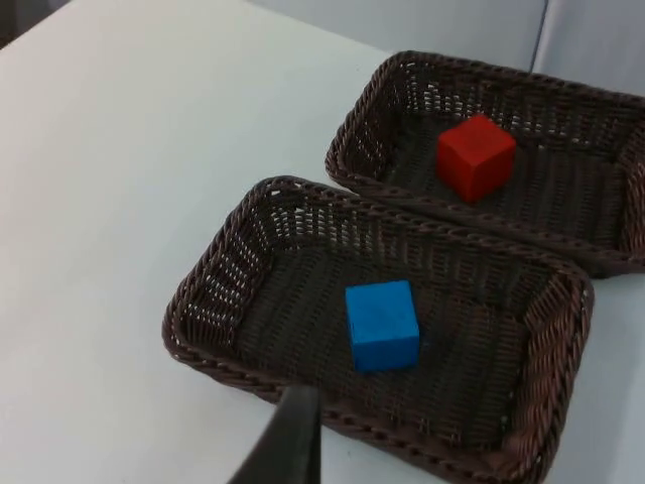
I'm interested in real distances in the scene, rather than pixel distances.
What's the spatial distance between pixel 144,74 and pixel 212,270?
36.6 cm
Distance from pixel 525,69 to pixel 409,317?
33.9 cm
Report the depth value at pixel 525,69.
64.0 cm
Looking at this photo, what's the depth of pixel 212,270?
50.0 cm
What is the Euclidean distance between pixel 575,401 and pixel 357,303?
18.2 cm
